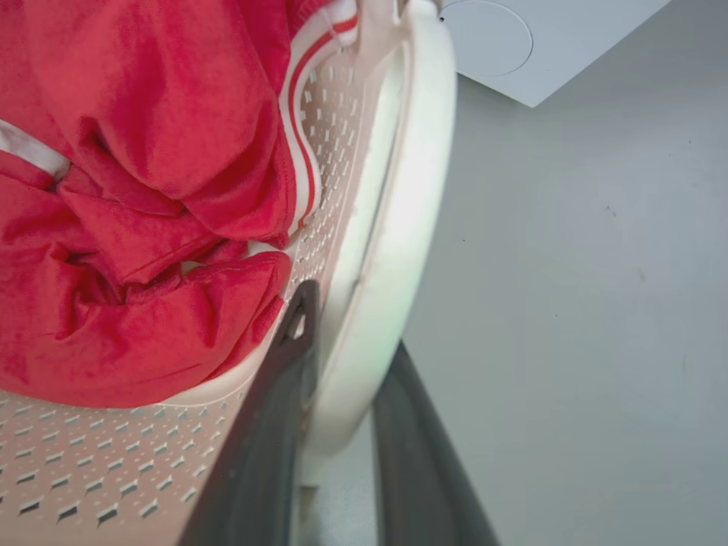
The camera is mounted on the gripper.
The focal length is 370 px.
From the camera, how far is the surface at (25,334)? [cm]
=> roughly 15.7 cm
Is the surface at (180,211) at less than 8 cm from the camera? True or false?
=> false
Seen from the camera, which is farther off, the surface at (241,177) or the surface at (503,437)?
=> the surface at (503,437)
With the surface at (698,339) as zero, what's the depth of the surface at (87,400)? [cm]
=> roughly -39.2 cm
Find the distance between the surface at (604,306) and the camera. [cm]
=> roughly 53.8 cm
